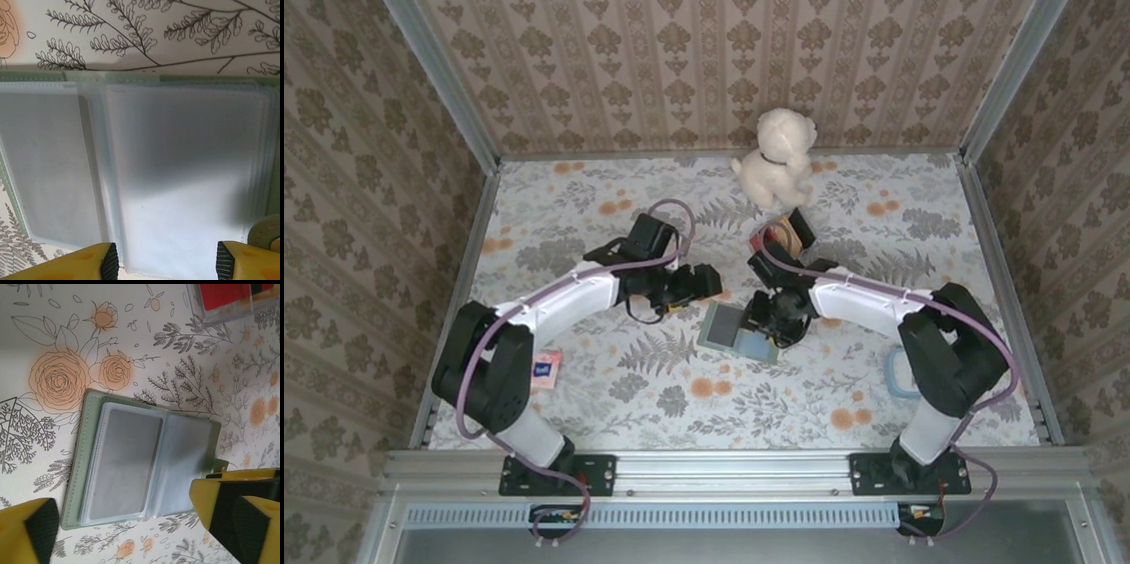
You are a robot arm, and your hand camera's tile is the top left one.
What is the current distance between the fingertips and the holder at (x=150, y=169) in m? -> 0.033
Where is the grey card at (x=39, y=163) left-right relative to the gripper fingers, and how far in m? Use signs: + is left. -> +0.063
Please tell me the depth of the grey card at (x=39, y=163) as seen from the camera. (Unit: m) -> 0.126
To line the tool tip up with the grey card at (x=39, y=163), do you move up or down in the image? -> up
